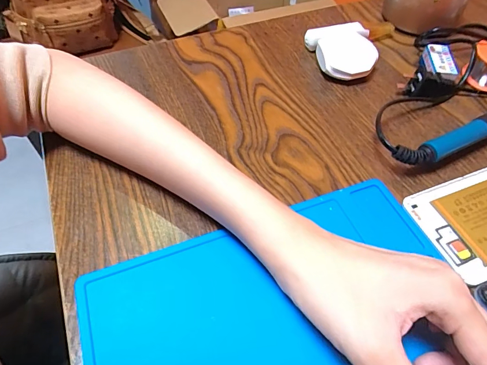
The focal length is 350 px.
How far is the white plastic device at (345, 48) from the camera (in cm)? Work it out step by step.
Endpoints: (306, 48), (376, 48)
Actual size ≈ 7.3 cm
Size in pixels = 376 - 306 = 70 px
Depth = focal length × actual size / size in pixels = 350 × 7.3 / 70 = 36.5 cm
